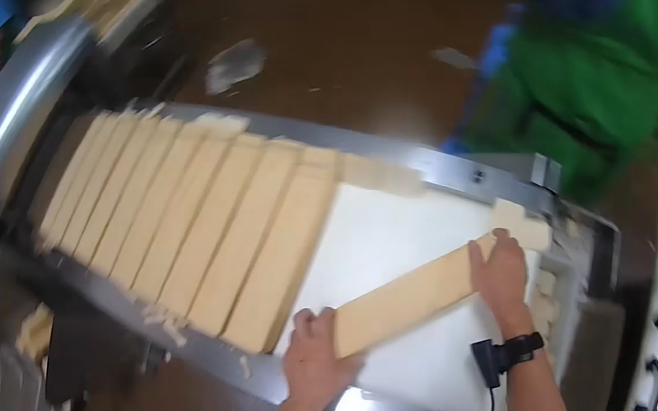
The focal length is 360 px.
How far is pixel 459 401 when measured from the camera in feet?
1.592

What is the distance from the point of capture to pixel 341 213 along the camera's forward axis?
2.132 ft

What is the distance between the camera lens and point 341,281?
593 mm

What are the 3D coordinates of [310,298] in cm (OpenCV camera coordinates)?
(-3.4, 15.8, 59.8)

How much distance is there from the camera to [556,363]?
885 millimetres

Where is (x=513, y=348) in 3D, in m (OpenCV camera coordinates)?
(0.240, 0.188, 0.401)

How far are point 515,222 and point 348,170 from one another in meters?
0.321

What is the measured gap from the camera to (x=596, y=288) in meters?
1.346

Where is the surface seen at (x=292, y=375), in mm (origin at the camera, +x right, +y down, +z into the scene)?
(-60, 242, 477)

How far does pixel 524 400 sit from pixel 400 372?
21.8cm

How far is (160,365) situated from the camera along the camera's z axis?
60.51 inches

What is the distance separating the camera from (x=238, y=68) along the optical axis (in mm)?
1886

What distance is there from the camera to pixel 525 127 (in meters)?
0.653

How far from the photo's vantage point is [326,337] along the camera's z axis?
1.655 ft

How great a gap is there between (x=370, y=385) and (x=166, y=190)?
56.8 cm
